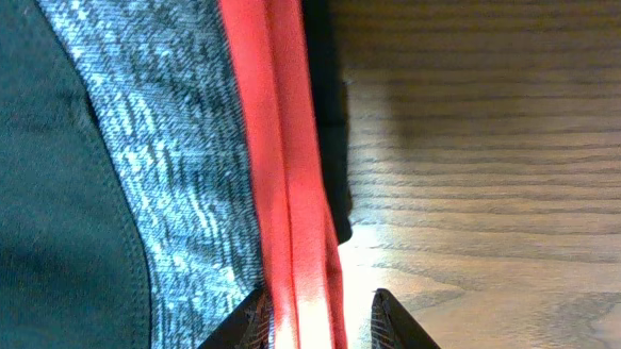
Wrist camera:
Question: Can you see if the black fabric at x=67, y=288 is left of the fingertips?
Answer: yes

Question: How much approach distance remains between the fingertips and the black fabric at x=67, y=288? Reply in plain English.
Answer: The forward distance from the fingertips along the gripper's pointing direction to the black fabric at x=67, y=288 is 4 cm.

